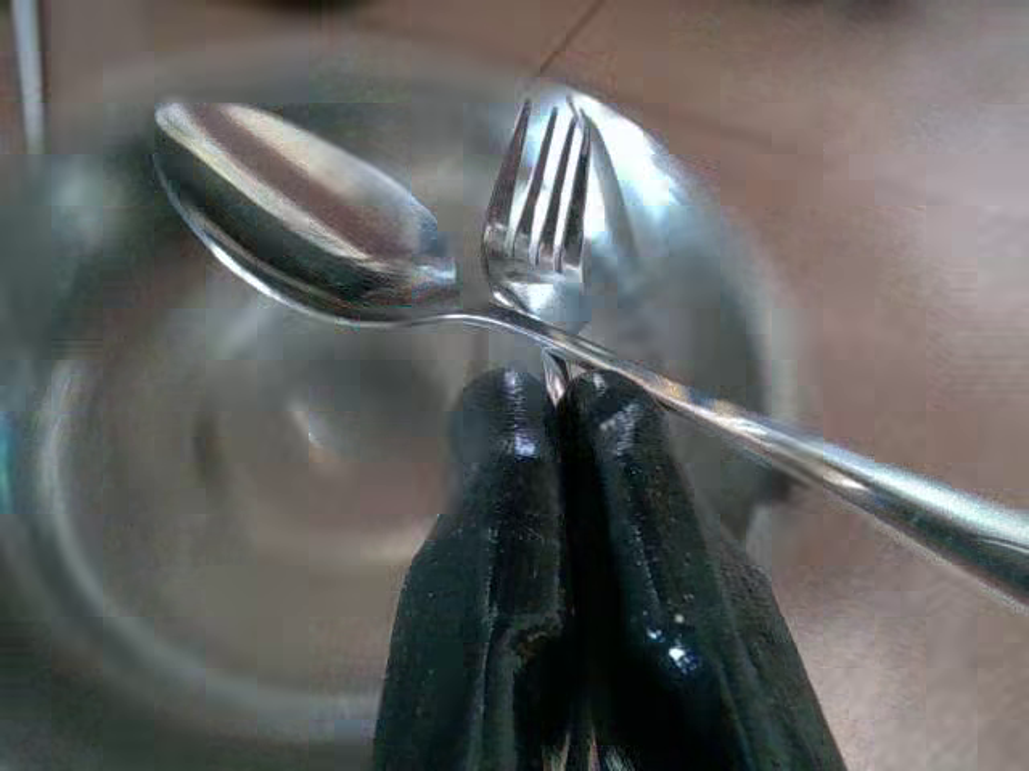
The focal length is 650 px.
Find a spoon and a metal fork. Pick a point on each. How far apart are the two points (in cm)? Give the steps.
Spoon: at (315, 228), depth ~ 13.6 cm
Metal fork: at (534, 249), depth ~ 13.0 cm
Difference across the image ~ 4.6 cm
Depth difference = 13.6 - 13.0 = 0.6 cm
Distance = sqrt(difference across the image**2 + depth difference**2) = sqrt(4.6**2 + 0.6**2) = 4.6 cm
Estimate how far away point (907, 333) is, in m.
0.18
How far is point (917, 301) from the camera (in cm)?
18.6
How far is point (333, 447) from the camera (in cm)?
14.1
